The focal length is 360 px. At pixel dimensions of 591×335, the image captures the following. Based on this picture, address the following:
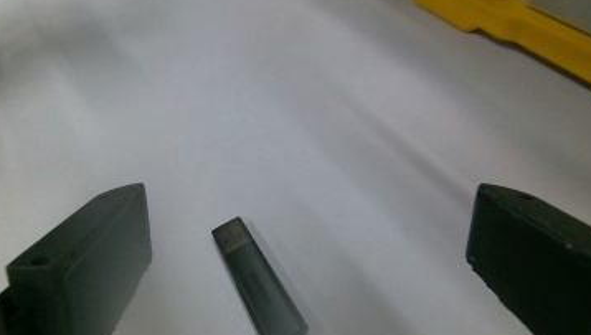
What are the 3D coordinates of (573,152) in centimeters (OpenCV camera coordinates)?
(14.0, -0.7, 18.7)

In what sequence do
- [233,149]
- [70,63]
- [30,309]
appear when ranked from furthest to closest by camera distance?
[70,63], [233,149], [30,309]

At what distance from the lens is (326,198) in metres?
0.183

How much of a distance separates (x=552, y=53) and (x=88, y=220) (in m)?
0.247

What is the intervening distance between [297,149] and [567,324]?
5.81 inches

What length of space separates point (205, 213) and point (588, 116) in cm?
21.0

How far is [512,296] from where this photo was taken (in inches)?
3.29

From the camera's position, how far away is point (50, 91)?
25.3 cm

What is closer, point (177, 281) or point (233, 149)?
point (177, 281)

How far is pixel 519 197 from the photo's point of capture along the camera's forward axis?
0.088 metres

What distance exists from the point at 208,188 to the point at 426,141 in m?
0.121

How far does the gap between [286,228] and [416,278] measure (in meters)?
0.063

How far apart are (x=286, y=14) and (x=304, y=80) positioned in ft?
0.260

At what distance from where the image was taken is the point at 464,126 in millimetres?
203

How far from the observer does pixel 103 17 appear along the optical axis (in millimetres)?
305

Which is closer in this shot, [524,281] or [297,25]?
[524,281]

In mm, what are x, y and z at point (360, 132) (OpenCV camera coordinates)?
(37, -20, 206)

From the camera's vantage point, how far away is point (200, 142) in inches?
8.35

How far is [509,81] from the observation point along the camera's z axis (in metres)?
0.219

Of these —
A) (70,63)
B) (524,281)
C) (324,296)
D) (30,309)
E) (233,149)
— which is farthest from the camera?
(70,63)

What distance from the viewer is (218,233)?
0.169 metres

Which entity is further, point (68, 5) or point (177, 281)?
point (68, 5)

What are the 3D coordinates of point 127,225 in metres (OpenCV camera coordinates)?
(-0.038, 0.013, 0.080)
